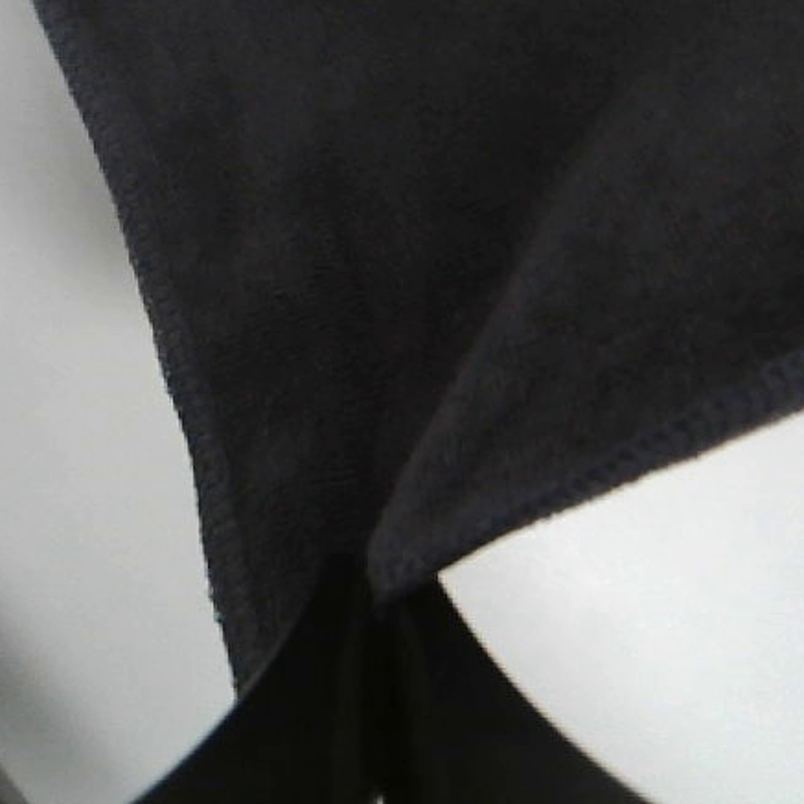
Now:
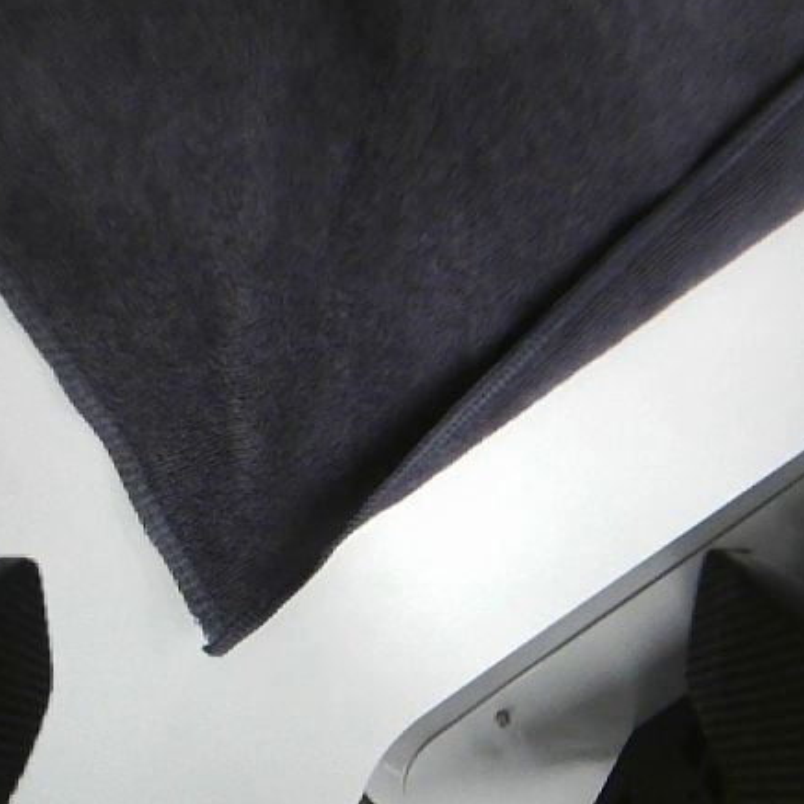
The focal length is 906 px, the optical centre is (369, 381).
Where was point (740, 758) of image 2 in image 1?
on the gripper
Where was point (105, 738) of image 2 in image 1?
out of view
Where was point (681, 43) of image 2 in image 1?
out of view
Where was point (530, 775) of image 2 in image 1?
out of view
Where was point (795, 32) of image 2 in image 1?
out of view
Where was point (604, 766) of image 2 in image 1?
out of view
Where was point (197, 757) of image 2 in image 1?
out of view
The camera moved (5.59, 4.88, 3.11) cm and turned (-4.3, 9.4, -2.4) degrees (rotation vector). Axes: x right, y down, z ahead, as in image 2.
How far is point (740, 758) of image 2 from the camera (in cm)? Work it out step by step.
In image 1: it moves with the camera, so can't triangulate
Depth ~ 10.9 cm
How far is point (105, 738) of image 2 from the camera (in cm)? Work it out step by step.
In image 1: out of view, so can't triangulate
Depth ~ 27.1 cm
